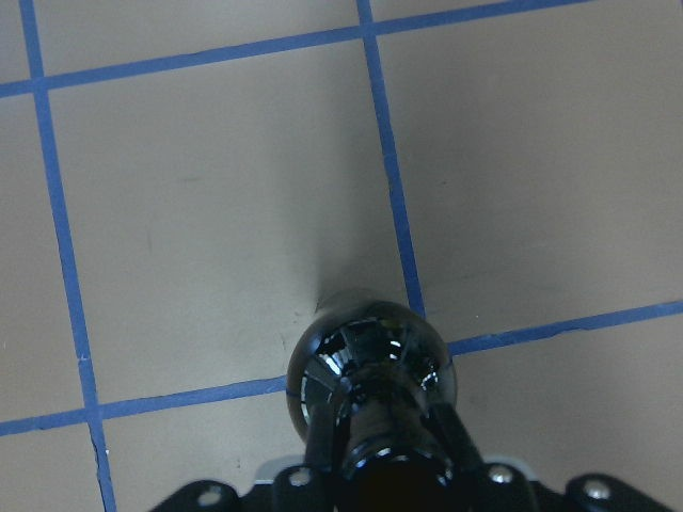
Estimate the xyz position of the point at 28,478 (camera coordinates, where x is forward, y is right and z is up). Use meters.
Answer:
(0.349, -0.226, -0.159)

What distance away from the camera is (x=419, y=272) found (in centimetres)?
36.0

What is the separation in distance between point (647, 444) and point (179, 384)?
345 mm

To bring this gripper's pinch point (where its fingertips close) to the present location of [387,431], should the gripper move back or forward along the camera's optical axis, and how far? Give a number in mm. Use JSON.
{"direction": "back", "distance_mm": 30}

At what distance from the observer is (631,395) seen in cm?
36.3

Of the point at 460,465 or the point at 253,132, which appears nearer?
the point at 460,465

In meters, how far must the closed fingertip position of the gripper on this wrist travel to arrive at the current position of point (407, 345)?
0.049

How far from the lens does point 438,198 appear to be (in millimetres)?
361

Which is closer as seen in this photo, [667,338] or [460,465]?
[460,465]

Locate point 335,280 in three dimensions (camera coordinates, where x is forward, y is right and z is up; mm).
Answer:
(358, -8, -18)

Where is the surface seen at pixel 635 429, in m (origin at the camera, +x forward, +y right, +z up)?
(0.363, 0.214, -0.129)

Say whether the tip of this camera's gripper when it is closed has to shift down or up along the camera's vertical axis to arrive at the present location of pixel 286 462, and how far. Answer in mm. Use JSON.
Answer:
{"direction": "down", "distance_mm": 91}

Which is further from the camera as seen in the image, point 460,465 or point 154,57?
point 154,57

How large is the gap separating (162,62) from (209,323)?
192 millimetres

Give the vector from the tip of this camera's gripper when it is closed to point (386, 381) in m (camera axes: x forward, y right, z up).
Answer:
(0.011, 0.002, 0.015)

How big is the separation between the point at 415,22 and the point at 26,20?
0.925ft

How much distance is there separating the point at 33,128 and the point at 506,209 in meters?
0.346

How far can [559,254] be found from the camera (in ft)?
1.191

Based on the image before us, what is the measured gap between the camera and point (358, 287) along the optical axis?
0.357 metres

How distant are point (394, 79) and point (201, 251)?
0.188 metres

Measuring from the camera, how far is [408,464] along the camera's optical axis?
12.1 cm

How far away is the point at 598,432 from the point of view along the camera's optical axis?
36.2 centimetres

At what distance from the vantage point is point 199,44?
0.357m

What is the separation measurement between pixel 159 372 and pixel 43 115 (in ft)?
0.664

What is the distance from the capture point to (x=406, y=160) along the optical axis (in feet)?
1.182
